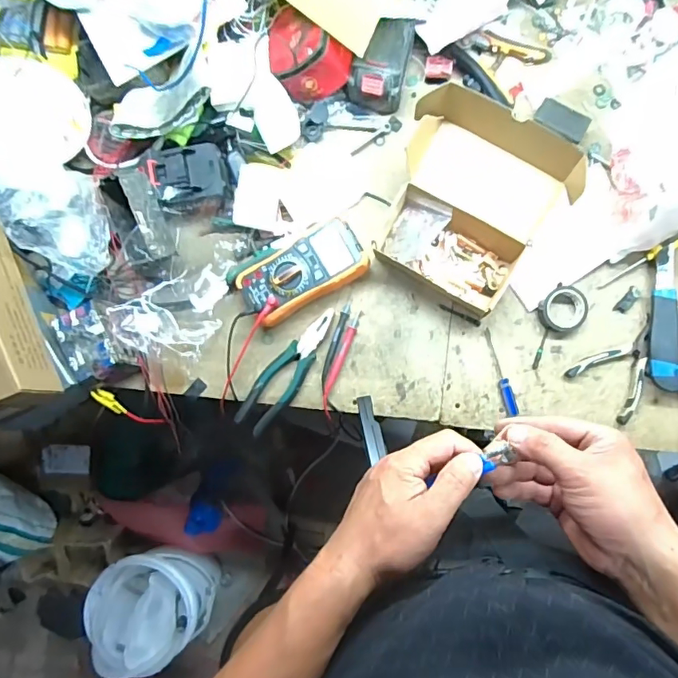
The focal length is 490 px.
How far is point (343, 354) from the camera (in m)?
0.675
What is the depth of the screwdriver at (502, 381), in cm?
67.3
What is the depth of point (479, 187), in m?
0.565
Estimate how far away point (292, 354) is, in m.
0.659
